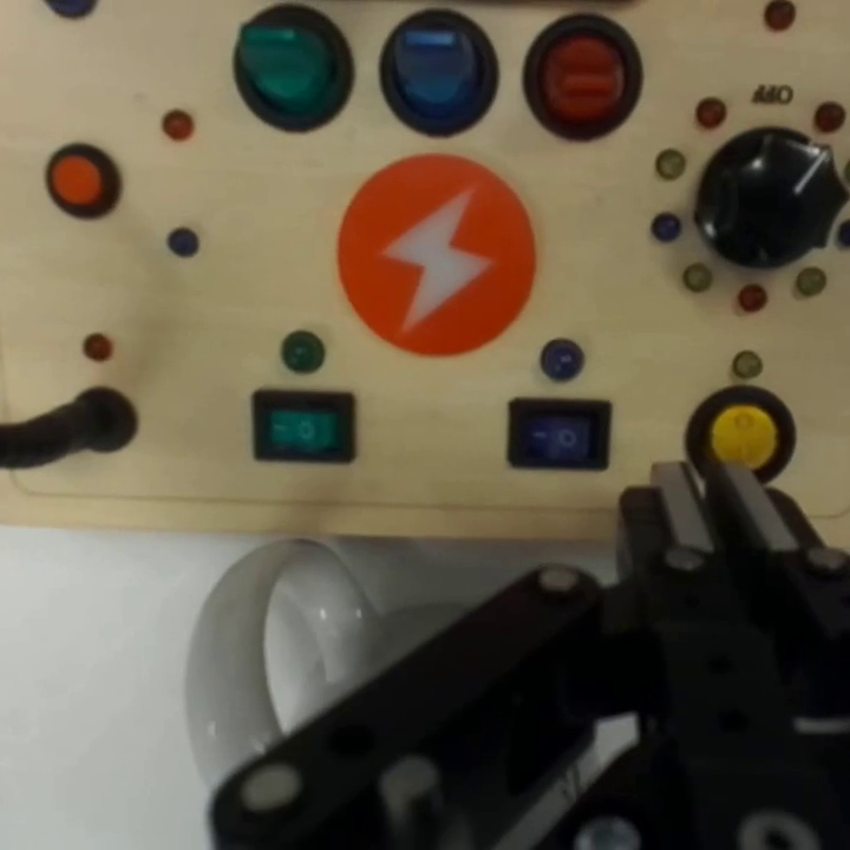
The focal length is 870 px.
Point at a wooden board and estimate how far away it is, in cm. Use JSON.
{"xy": [52, 80], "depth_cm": 16.7}
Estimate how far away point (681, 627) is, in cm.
10.5
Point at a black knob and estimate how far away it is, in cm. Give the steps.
Location: (771, 196)
Edges: (738, 263), (800, 134)
Apparent size = √((800 − 738)² + (263 − 134)²) = 143 px
True size ≈ 2.5 cm
Depth = focal length × true size ÷ apparent size = 870 × 2.5 ÷ 143 = 15.2 cm
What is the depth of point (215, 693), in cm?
14.7
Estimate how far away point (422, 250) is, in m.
0.173
